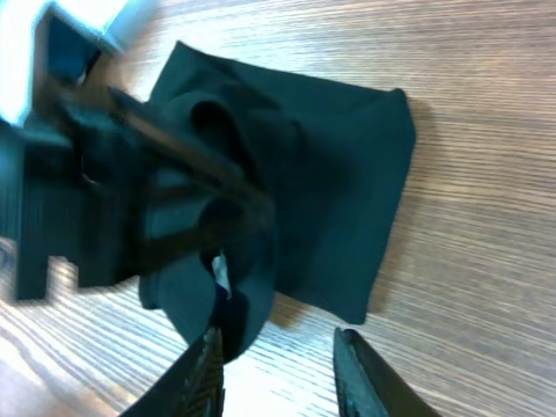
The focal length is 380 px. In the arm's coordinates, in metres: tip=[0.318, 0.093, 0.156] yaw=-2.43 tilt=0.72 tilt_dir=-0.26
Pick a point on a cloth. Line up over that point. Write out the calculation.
Cloth: pixel (315, 134)
Going straight down, the gripper lands at: (402, 296)
Gap right in the image ≈ -0.052 m
Gap up in the image ≈ 0.110 m
Image right, in the arm's axes = (cos(yaw), sin(yaw)) = (cos(-2.43), sin(-2.43)) = (-0.757, -0.653)
Image up, in the arm's axes = (-sin(yaw), cos(yaw)) = (0.653, -0.757)
Move = gap right × image right + gap up × image up = -0.052 × (-0.757, -0.653) + 0.110 × (0.653, -0.757) = (0.111, -0.049) m
Goal = tip + move = (0.318, 0.093) + (0.111, -0.049) = (0.429, 0.044) m
Distance to move = √(0.111² + (-0.049)²) = 0.121 m
Lined up before the move (within 0.02 m)? 0.121 ≥ 0.02, so no
